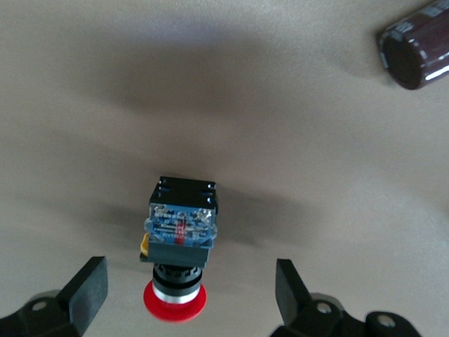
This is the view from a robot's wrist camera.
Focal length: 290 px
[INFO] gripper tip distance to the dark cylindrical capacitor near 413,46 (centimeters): 14.7
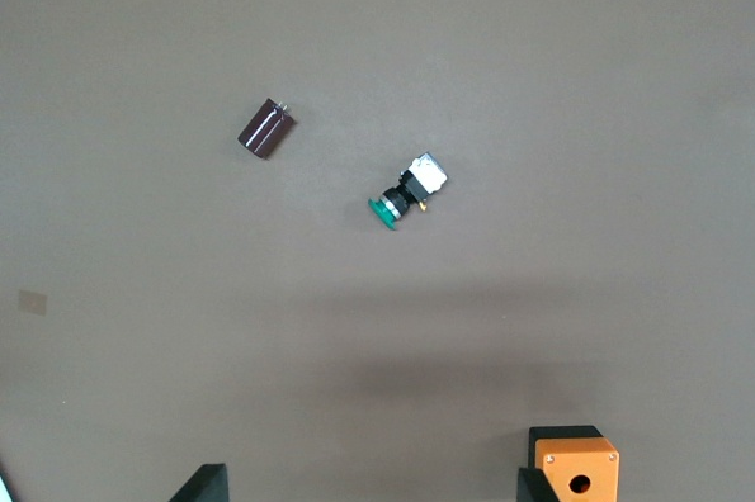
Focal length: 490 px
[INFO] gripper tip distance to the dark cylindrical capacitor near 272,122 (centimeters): 40.4
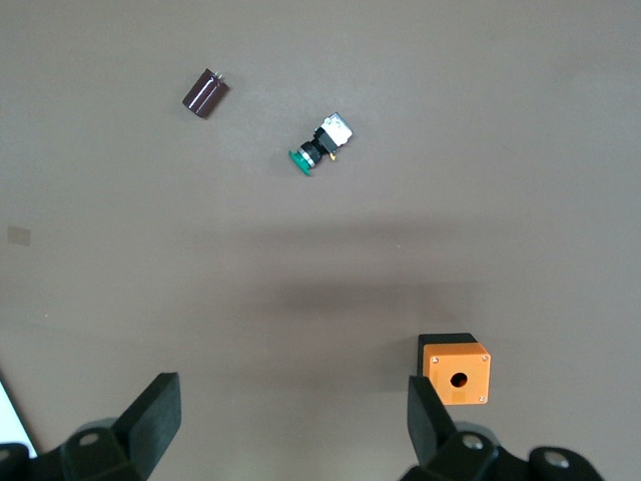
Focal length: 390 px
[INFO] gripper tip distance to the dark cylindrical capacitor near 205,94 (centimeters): 39.9
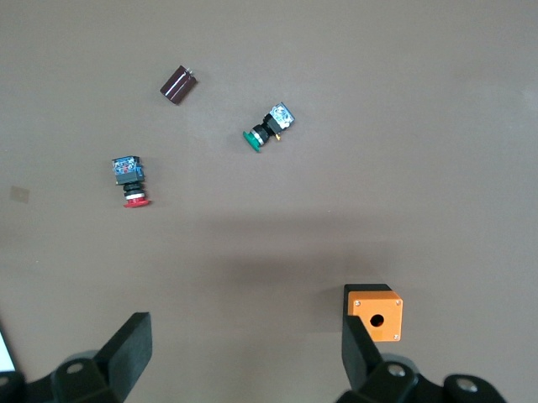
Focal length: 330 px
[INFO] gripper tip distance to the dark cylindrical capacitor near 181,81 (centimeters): 42.4
